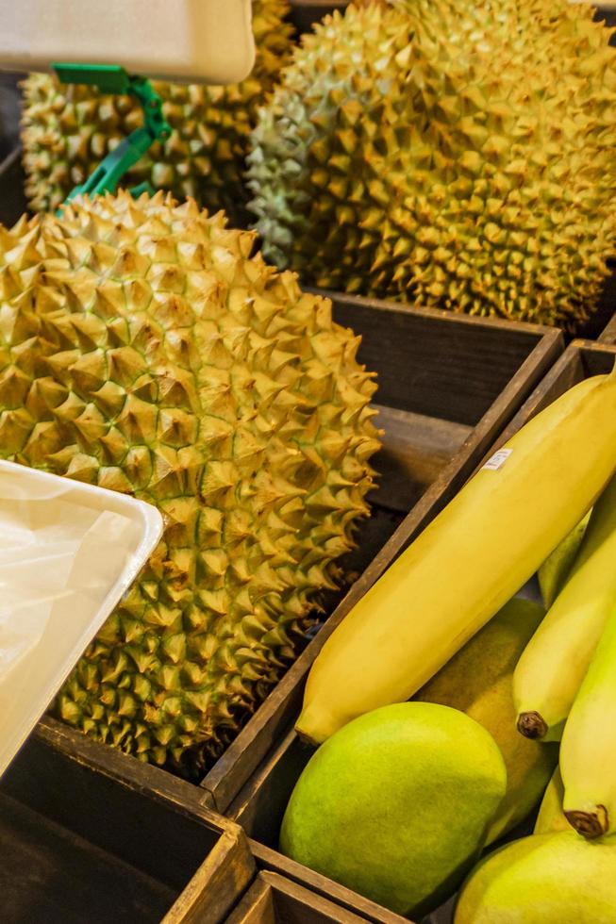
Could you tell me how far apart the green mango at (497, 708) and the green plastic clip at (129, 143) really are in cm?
44.1
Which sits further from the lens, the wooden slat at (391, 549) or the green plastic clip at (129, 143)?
green plastic clip
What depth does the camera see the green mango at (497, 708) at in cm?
60.6
